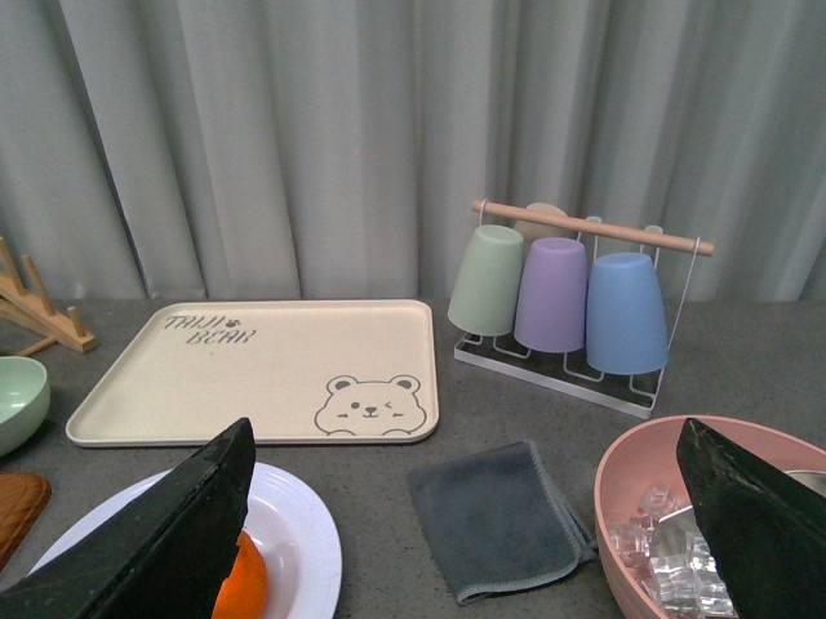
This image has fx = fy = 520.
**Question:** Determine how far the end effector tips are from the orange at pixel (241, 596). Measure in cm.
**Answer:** about 30.3 cm

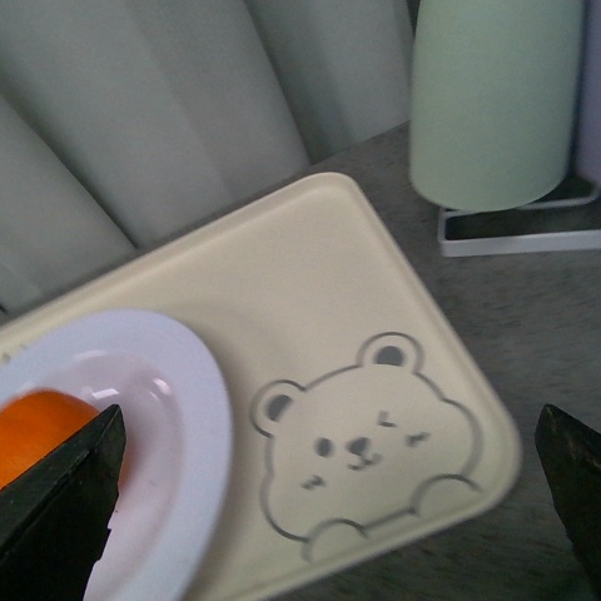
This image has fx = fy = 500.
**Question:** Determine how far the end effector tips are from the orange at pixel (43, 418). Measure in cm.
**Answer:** about 22.5 cm

